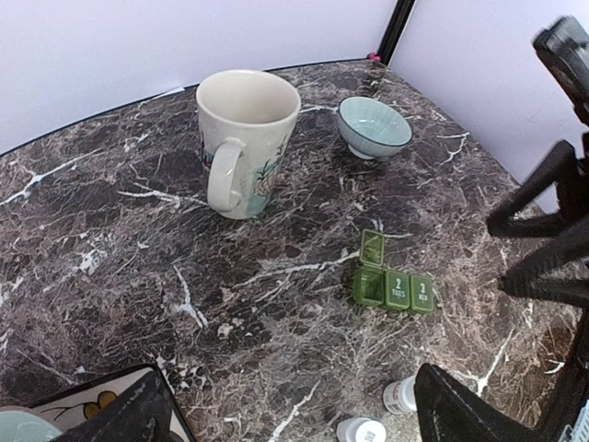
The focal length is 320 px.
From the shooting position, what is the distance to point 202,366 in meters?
0.252

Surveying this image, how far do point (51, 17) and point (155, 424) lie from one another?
0.471 meters

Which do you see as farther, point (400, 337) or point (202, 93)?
point (400, 337)

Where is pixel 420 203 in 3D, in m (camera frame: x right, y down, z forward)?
(0.188, -0.026, 0.420)

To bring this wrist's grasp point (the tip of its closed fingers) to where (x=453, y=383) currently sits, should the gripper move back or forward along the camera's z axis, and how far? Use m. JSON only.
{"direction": "back", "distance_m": 0.018}

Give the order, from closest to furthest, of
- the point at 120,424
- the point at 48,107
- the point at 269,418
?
the point at 120,424 < the point at 269,418 < the point at 48,107

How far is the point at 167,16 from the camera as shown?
0.384m

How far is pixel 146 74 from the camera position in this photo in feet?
1.440

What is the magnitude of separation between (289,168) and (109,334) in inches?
11.44

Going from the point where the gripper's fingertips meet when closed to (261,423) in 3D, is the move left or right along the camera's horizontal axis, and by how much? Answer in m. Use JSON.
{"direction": "left", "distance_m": 0.024}

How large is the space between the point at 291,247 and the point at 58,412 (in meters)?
0.285

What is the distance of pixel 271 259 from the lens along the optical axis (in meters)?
0.328

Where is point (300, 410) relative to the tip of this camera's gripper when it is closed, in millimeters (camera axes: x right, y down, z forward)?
(9, 111, 152)

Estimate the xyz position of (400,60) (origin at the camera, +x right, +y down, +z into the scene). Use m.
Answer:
(0.303, -0.431, 0.730)

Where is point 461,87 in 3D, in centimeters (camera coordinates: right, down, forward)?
(41.1, -31.8, 62.0)

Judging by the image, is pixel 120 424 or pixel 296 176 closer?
pixel 120 424

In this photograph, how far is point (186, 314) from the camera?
276 millimetres

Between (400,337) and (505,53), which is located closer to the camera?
(400,337)

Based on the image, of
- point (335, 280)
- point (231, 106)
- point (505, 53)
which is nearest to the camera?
point (231, 106)

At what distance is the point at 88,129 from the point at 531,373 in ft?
2.294

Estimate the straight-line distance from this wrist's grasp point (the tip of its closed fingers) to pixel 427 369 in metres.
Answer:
0.043

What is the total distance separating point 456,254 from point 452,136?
29.2 cm

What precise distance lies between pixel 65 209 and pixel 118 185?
0.072 metres

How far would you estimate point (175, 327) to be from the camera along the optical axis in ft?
0.876

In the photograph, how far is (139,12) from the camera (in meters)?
0.353

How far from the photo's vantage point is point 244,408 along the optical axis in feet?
0.779

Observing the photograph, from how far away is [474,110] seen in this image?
2.021ft
